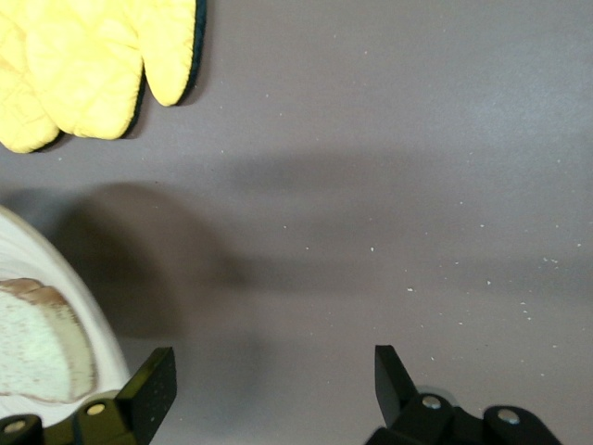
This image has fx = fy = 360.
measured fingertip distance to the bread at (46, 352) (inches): 8.1
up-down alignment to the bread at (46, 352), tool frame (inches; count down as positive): 1.8
